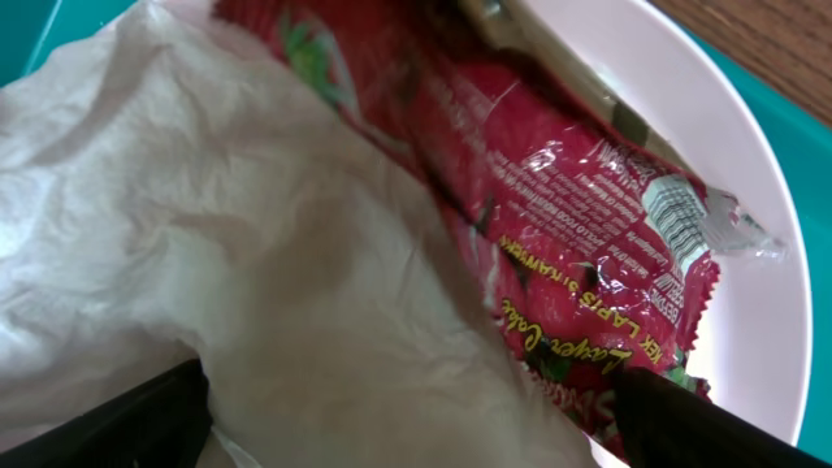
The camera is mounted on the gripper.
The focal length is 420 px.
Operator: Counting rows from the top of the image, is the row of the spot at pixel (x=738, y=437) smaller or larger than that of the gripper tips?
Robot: The row number is larger for the spot at pixel (x=738, y=437).
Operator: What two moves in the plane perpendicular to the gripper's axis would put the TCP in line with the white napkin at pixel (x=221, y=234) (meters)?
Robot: Move 0.041 meters to the left and 0.033 meters up.
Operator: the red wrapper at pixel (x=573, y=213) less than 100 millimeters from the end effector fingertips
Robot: Yes
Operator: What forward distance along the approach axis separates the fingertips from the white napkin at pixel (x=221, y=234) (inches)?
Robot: Approx. 0.4 inches.
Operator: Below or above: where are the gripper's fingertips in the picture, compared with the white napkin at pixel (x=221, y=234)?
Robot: In the picture, the gripper's fingertips are below the white napkin at pixel (x=221, y=234).
